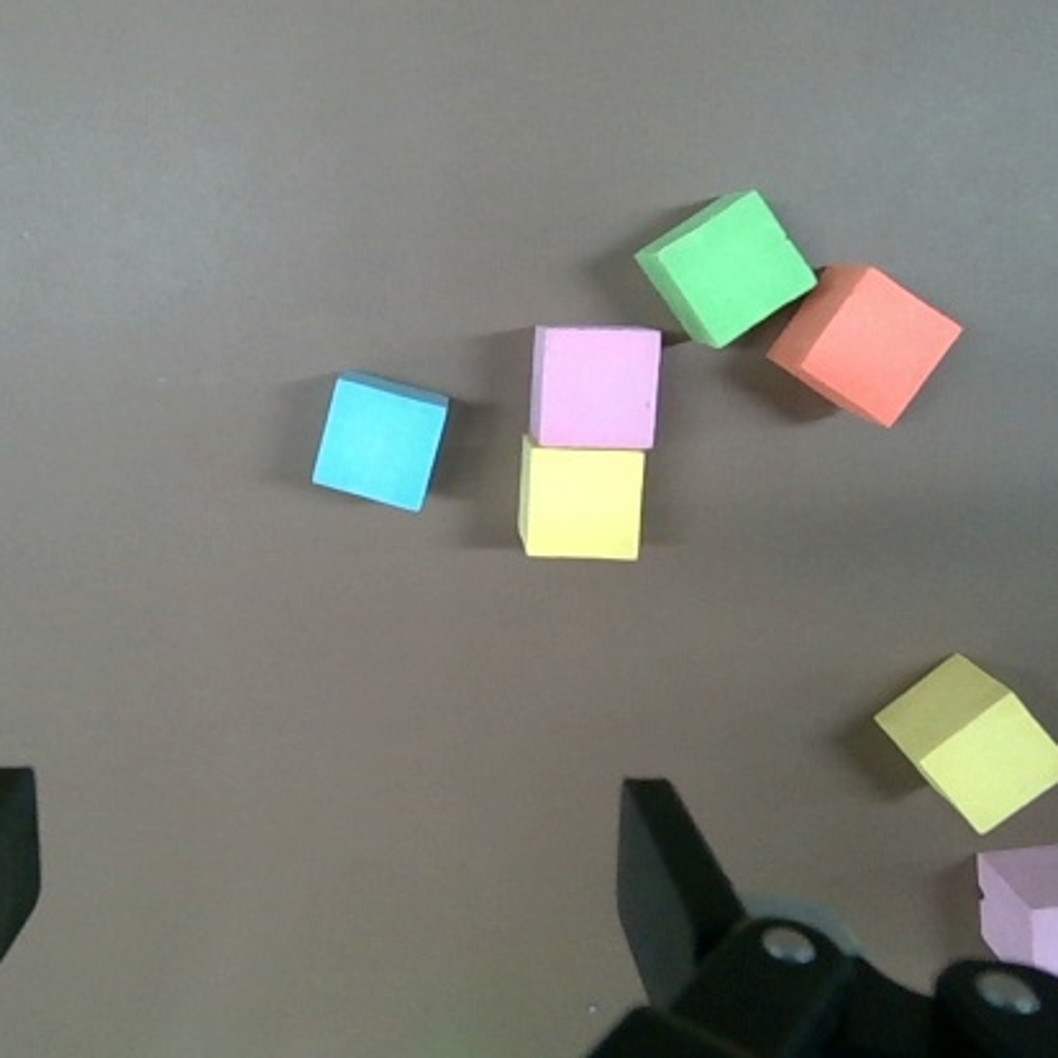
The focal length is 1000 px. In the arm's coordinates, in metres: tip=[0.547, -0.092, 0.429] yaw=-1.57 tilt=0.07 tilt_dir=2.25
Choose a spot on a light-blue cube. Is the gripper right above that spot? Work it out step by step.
Light-blue cube: at (380, 436)
Spot straight below the gripper: (413, 475)
Gap right in the picture ≈ -0.017 m
Gap up in the picture ≈ 0.021 m
Picture right, in the arm's axes = (cos(yaw), sin(yaw)) = (cos(-1.57), sin(-1.57)) = (0.001, -1.000)
Picture up, in the arm's axes = (-sin(yaw), cos(yaw)) = (1.000, 0.001)
Move = gap right × picture right + gap up × picture up = -0.017 × (0.001, -1.000) + 0.021 × (1.000, 0.001) = (0.021, 0.017) m
Goal = tip + move = (0.547, -0.092) + (0.021, 0.017) = (0.568, -0.075) m
Distance to move = √(0.021² + 0.017²) = 0.027 m
Lined up (within 0.02 m)? 0.027 ≥ 0.02, so no
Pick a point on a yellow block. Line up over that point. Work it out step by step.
Yellow block: at (580, 495)
Spot straight below the gripper: (413, 475)
Gap right in the picture ≈ 0.089 m
Gap up in the picture ≈ -0.012 m
Picture right, in the arm's axes = (cos(yaw), sin(yaw)) = (cos(-1.57), sin(-1.57)) = (0.001, -1.000)
Picture up, in the arm's axes = (-sin(yaw), cos(yaw)) = (1.000, 0.001)
Move = gap right × picture right + gap up × picture up = 0.089 × (0.001, -1.000) + (-0.012) × (1.000, 0.001) = (-0.012, -0.089) m
Goal = tip + move = (0.547, -0.092) + (-0.012, -0.089) = (0.535, -0.181) m
Distance to move = √((-0.012)² + (-0.089)²) = 0.090 m
Lined up already (within 0.02 m)? 0.090 ≥ 0.02, so no
